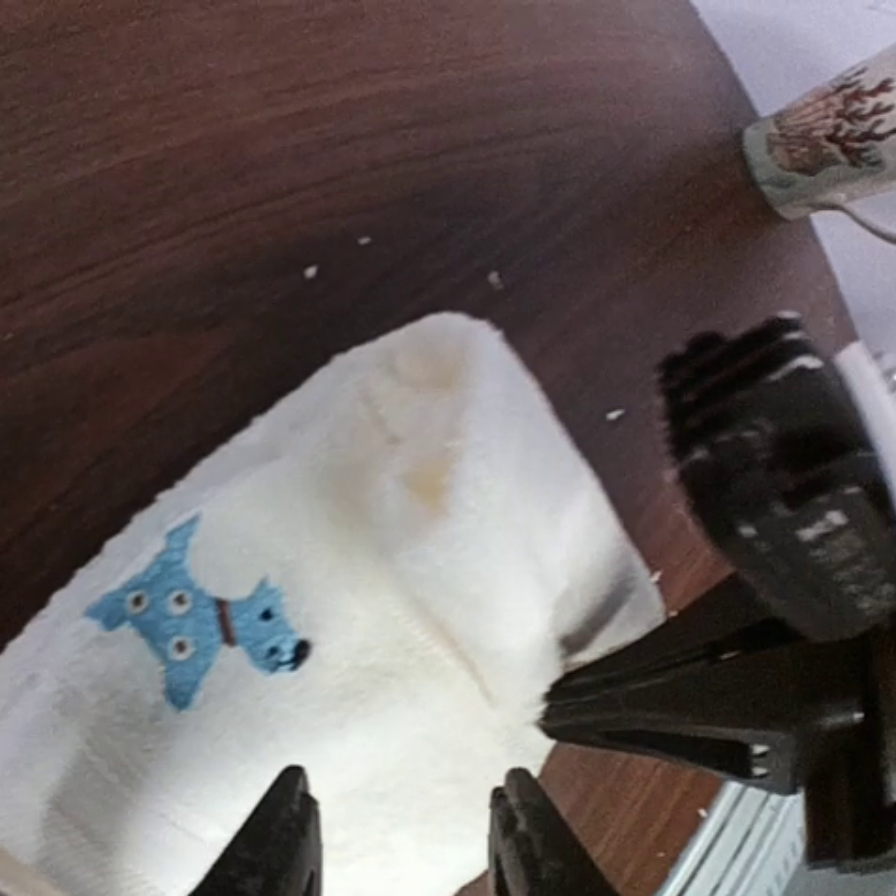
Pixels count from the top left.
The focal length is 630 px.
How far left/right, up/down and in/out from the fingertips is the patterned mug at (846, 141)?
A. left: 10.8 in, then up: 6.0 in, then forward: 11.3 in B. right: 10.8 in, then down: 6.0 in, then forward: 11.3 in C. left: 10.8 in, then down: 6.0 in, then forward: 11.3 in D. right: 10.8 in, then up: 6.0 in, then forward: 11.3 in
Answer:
D
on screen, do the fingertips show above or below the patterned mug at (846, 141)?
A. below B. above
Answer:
A
